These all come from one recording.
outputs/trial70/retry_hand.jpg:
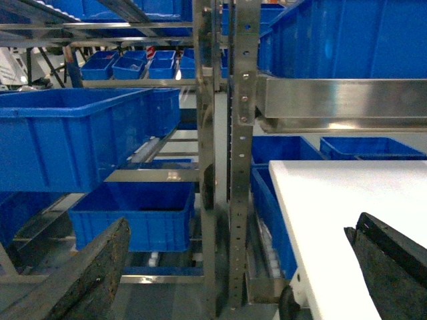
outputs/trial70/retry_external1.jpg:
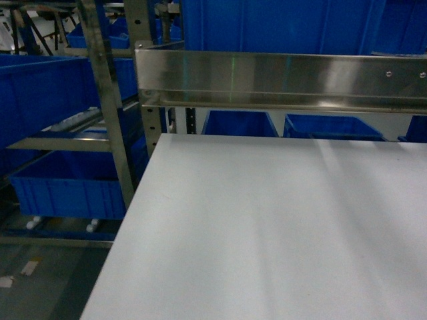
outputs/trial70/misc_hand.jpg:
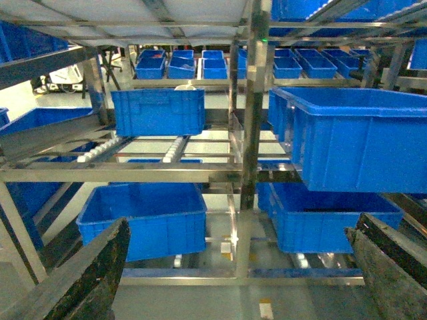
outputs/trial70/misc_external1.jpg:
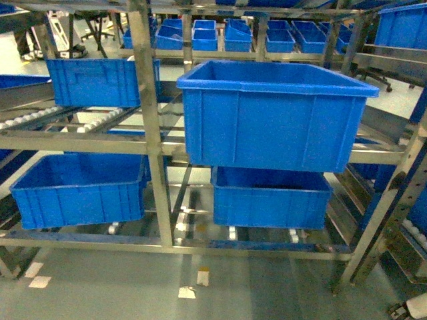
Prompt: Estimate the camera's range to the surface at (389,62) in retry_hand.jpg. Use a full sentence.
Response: The distance from the camera to the surface at (389,62) in retry_hand.jpg is 0.476 m.

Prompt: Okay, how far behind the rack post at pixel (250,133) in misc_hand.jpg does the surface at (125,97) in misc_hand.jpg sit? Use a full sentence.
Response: Compared with the rack post at pixel (250,133) in misc_hand.jpg, the surface at (125,97) in misc_hand.jpg is farther from the lens by 0.297 m.

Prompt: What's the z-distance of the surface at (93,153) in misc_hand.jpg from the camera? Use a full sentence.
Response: The surface at (93,153) in misc_hand.jpg has a depth from the camera of 0.782 m.

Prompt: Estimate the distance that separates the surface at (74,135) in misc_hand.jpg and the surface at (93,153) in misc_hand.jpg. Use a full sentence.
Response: The segment joining the surface at (74,135) in misc_hand.jpg and the surface at (93,153) in misc_hand.jpg has a length of 0.366 m.

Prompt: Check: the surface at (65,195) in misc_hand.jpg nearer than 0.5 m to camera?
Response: No.

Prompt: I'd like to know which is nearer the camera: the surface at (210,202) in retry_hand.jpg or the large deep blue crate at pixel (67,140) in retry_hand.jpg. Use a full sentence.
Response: Between the surface at (210,202) in retry_hand.jpg and the large deep blue crate at pixel (67,140) in retry_hand.jpg, the one that comes first in depth is the large deep blue crate at pixel (67,140) in retry_hand.jpg.

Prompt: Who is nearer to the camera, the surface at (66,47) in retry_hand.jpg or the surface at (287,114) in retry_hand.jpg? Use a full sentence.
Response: Depth-wise, of the surface at (66,47) in retry_hand.jpg and the surface at (287,114) in retry_hand.jpg, the nearer is the surface at (287,114) in retry_hand.jpg.

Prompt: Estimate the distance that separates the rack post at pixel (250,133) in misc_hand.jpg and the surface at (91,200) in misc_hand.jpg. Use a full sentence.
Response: The 3D distance between the rack post at pixel (250,133) in misc_hand.jpg and the surface at (91,200) in misc_hand.jpg comes to 0.701 m.

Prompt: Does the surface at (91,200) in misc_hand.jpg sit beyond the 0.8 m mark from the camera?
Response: Yes.

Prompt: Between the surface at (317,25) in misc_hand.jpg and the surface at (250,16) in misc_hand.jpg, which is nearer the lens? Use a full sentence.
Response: Comparing how far the surface at (250,16) in misc_hand.jpg and the surface at (317,25) in misc_hand.jpg are from the camera, the nearer is the surface at (250,16) in misc_hand.jpg.

